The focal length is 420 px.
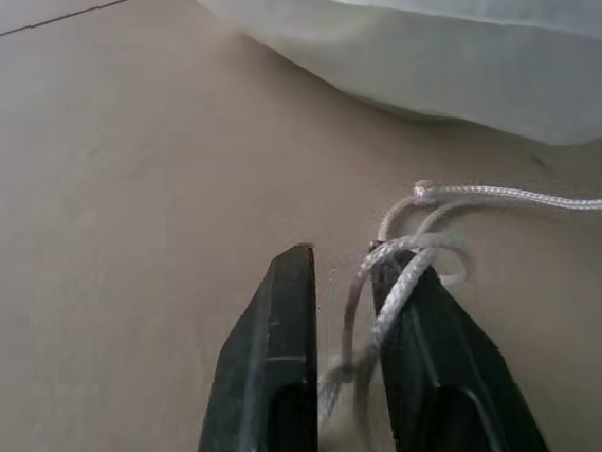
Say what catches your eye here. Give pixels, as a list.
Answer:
- cord (391, 295)

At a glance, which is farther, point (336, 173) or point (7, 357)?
point (336, 173)

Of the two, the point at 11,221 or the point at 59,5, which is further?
the point at 59,5

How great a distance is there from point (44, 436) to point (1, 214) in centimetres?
6.9

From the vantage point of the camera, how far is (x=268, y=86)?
0.183 meters

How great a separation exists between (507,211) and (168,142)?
120mm

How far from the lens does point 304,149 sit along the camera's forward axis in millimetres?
155

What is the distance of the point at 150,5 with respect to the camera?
22.6 cm

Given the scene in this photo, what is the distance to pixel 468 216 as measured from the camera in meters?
0.141

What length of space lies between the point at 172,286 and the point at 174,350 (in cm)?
1.9

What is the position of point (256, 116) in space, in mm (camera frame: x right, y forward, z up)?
(-18, 166, 43)

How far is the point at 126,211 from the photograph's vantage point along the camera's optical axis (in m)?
0.128

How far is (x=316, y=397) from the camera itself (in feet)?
0.204

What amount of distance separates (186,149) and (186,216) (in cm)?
3.2

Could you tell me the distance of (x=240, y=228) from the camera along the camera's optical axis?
127 millimetres

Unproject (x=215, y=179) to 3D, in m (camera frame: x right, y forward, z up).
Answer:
(-0.029, 0.140, 0.016)

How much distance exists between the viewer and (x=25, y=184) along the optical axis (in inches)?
5.17

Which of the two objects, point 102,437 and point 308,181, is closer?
point 102,437
